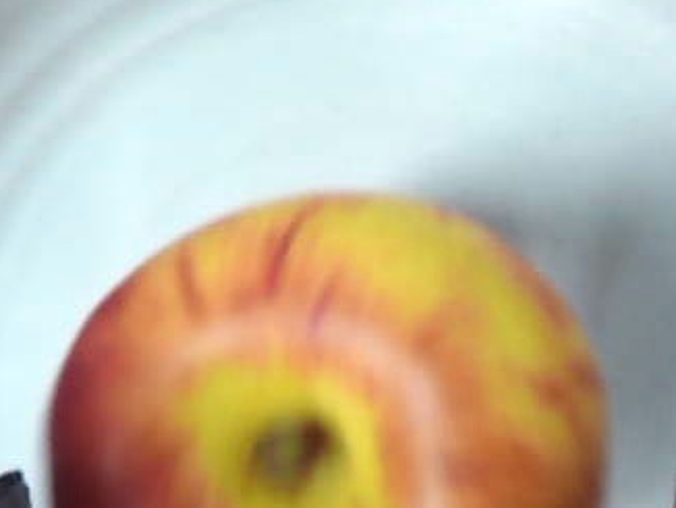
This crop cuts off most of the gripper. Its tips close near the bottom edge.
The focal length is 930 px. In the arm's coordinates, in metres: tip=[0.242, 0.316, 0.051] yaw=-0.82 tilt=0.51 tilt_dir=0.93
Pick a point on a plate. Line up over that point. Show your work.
Plate: pixel (556, 32)
Going straight down, the gripper lands at: (372, 498)
Offset right in the image ≈ 0.030 m
Offset up in the image ≈ 0.080 m
Image right, in the arm's axes = (cos(yaw), sin(yaw)) = (cos(-0.82), sin(-0.82)) = (0.682, -0.731)
Image up, in the arm's axes = (-sin(yaw), cos(yaw)) = (0.731, 0.682)
Move = offset right × image right + offset up × image up = 0.030 × (0.682, -0.731) + 0.080 × (0.731, 0.682) = (0.079, 0.033) m
Goal = tip + move = (0.242, 0.316) + (0.079, 0.033) = (0.321, 0.349) m
Distance to move = √(0.079² + 0.033²) = 0.086 m
Lined up already (within 0.02 m)? 0.086 ≥ 0.02, so no
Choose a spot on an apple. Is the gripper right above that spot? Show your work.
Apple: pixel (326, 424)
Going straight down, the gripper lands at: (372, 498)
Offset right in the image ≈ -0.002 m
Offset up in the image ≈ 0.010 m
Image right, in the arm's axes = (cos(yaw), sin(yaw)) = (cos(-0.82), sin(-0.82)) = (0.682, -0.731)
Image up, in the arm's axes = (-sin(yaw), cos(yaw)) = (0.731, 0.682)
Move = offset right × image right + offset up × image up = -0.002 × (0.682, -0.731) + 0.010 × (0.731, 0.682) = (0.006, 0.008) m
Goal = tip + move = (0.242, 0.316) + (0.006, 0.008) = (0.248, 0.324) m
Distance to move = √(0.006² + 0.008²) = 0.010 m
Lined up (within 0.02 m)? 0.010 < 0.02, so yes
